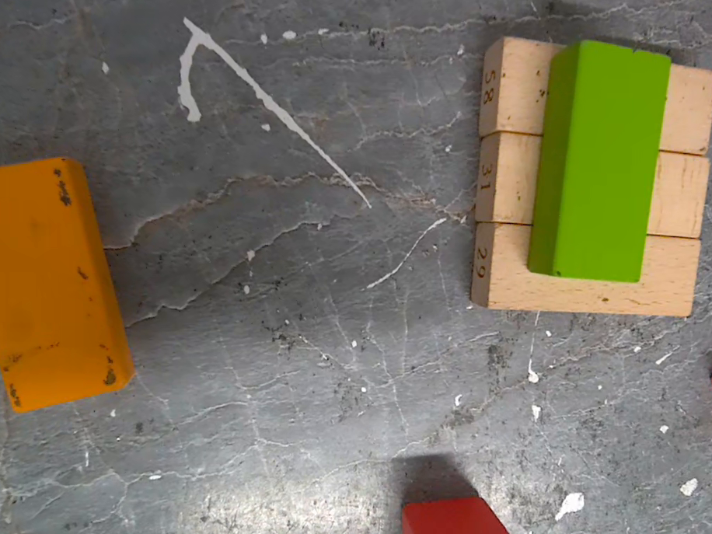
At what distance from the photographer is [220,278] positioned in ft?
0.523

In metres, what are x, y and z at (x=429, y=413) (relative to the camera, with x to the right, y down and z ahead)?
(0.026, 0.047, 0.173)

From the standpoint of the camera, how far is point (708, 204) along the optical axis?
186 mm

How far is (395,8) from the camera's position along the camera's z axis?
6.40 inches

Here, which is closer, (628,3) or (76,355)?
(76,355)

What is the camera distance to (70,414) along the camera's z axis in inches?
6.10

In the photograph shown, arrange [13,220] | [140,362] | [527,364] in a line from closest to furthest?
1. [13,220]
2. [140,362]
3. [527,364]

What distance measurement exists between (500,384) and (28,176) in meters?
0.150

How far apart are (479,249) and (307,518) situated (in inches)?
3.95

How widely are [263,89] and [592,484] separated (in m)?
0.172

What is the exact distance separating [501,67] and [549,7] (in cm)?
3.4

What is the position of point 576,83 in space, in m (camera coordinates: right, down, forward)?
(0.060, -0.046, 0.143)

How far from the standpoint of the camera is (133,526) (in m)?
0.159

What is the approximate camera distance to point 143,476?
15.9cm

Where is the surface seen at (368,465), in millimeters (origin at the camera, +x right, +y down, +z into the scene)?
(5, 63, 171)

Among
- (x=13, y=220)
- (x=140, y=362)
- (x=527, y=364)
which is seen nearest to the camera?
(x=13, y=220)

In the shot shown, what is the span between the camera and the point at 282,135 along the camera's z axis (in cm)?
16.0

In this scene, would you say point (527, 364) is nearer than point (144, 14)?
No

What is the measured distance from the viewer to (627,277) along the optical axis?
0.488ft

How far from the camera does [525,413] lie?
0.179 m

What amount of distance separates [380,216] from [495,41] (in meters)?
0.063
